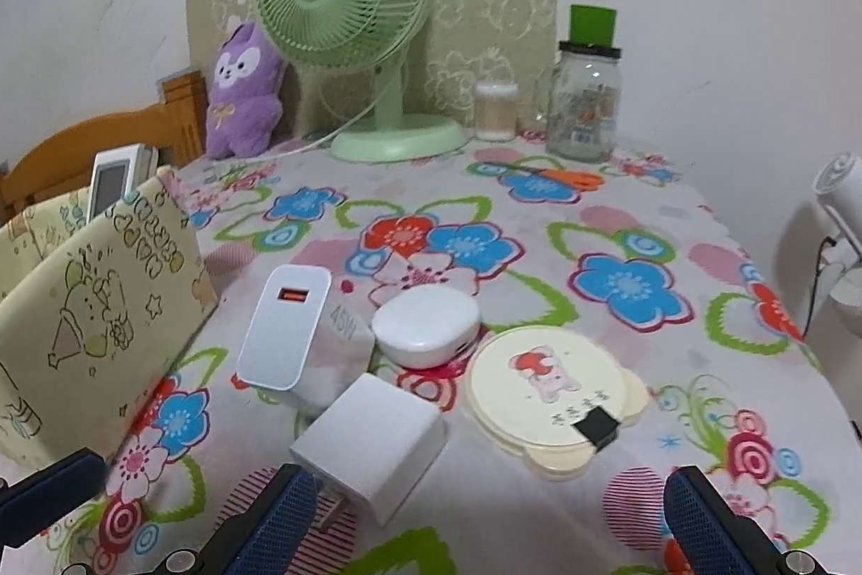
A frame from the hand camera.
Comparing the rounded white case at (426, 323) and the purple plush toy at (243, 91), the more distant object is the purple plush toy.
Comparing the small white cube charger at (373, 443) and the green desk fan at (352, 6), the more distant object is the green desk fan.
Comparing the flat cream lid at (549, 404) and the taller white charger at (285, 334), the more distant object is the flat cream lid.
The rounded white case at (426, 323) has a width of 5.3 centimeters.
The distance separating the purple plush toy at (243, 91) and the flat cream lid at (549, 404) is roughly 58.5 centimeters.
